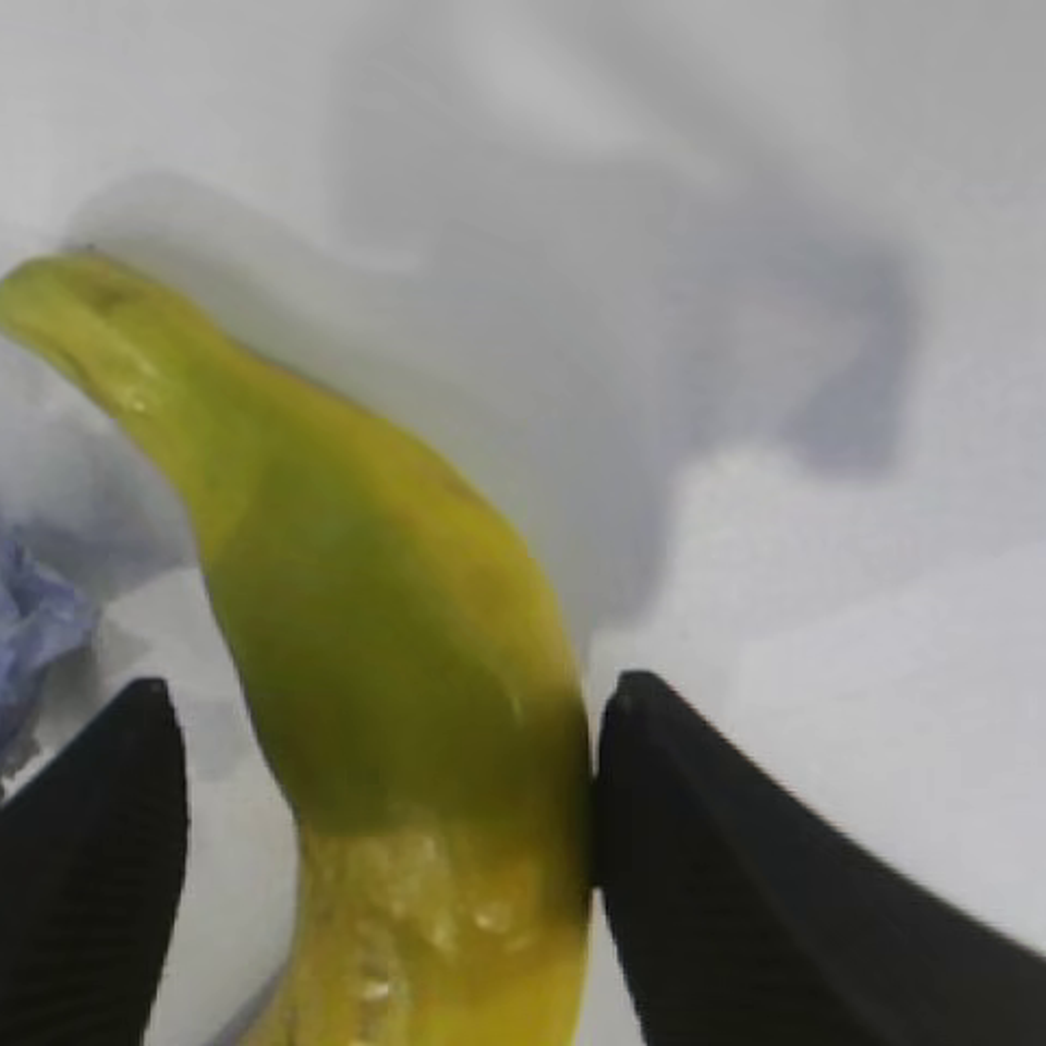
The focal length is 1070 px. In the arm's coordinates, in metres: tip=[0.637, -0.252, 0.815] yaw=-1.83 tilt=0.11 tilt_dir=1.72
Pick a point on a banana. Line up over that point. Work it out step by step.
Banana: at (388, 657)
Where the gripper would land: (381, 706)
Offset right in the image ≈ 0.002 m
Offset up in the image ≈ 0.016 m
Image right, in the arm's axes = (cos(yaw), sin(yaw)) = (cos(-1.83), sin(-1.83)) = (-0.256, -0.967)
Image up, in the arm's axes = (-sin(yaw), cos(yaw)) = (0.967, -0.256)
Move = offset right * image right + offset up * image up = 0.002 * (-0.256, -0.967) + 0.016 * (0.967, -0.256) = (0.015, -0.006) m
Goal = tip + move = (0.637, -0.252) + (0.015, -0.006) = (0.652, -0.258) m
Length of the move = sqrt(0.015^2 + (-0.006)^2) = 0.016 m
Lined up before the move (within 0.02 m)? 0.016 < 0.02, so yes
